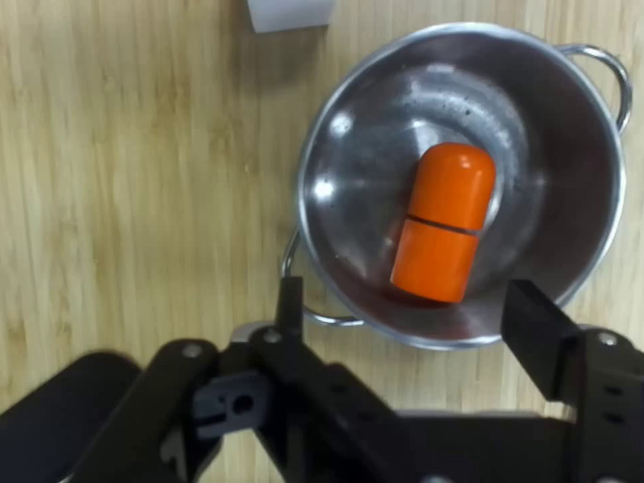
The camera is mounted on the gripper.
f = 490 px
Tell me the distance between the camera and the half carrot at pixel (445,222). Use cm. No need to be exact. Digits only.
21
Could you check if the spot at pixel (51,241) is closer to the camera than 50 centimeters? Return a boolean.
true
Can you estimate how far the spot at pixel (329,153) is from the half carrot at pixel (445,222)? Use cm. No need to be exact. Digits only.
6
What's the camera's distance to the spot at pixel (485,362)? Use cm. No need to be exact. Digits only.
25
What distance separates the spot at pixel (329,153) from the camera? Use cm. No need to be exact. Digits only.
22
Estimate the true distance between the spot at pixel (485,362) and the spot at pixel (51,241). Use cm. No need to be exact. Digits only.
23
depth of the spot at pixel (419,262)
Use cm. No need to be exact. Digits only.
21
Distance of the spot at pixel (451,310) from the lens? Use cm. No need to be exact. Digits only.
22
